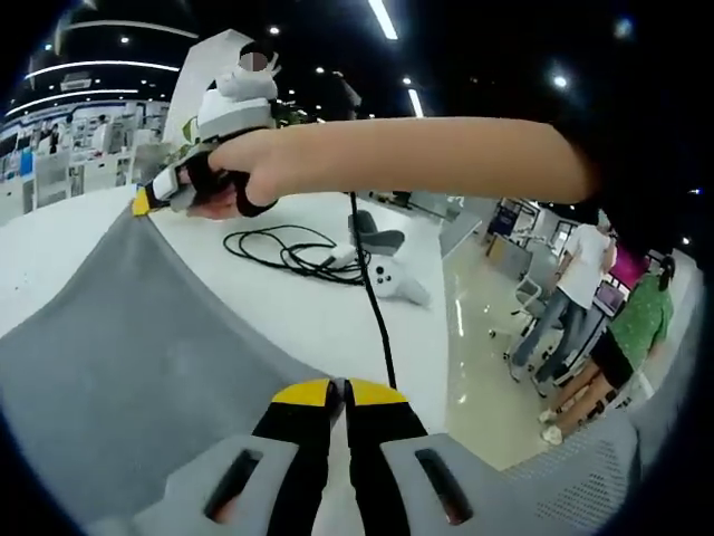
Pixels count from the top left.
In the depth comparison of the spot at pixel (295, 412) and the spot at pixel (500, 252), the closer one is the spot at pixel (295, 412).
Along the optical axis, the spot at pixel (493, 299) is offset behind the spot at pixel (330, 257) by 250.2 cm.
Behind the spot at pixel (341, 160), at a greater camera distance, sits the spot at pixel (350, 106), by 139.0 cm.
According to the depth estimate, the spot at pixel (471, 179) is 13.8 cm from the camera.
